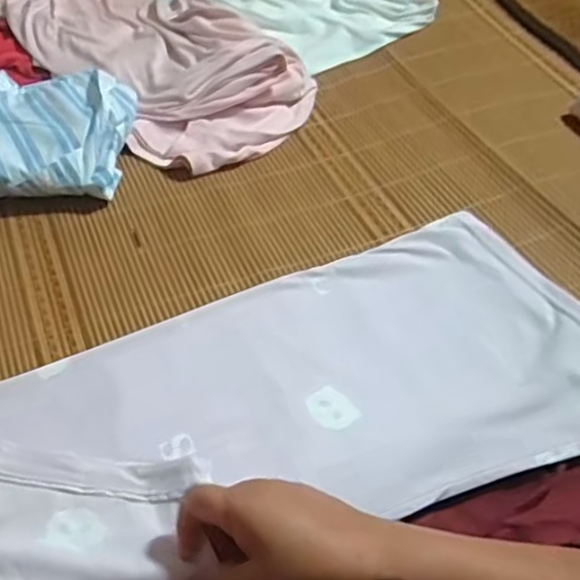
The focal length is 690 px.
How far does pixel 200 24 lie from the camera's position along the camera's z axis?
0.898m

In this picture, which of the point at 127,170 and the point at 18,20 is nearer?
the point at 127,170

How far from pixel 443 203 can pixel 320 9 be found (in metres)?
0.402

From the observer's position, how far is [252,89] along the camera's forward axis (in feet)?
2.742

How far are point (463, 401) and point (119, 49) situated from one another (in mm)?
628

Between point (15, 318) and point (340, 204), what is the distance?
0.367 metres

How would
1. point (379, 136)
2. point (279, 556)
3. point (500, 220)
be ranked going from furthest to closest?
1. point (379, 136)
2. point (500, 220)
3. point (279, 556)

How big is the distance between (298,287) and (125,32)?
0.488 metres

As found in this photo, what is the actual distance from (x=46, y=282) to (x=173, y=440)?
0.229 metres

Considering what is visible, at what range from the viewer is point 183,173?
2.566 ft

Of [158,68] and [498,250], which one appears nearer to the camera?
[498,250]

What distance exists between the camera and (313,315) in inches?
25.37

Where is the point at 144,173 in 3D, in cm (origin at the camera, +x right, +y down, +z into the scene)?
(-16.8, -13.4, 77.8)

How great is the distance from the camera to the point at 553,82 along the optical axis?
0.925 metres

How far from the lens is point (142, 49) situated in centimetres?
89.2

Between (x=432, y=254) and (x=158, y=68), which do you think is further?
(x=158, y=68)

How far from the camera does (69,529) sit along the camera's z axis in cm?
46.5

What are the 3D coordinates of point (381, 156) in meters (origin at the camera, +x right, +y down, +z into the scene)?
(0.102, -0.154, 0.832)

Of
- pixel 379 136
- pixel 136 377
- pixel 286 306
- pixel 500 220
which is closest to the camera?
pixel 136 377

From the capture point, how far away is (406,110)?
2.910ft

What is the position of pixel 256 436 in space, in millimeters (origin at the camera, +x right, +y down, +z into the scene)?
(-27, 117, 546)

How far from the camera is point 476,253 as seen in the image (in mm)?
706

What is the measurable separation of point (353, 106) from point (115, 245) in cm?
36.3
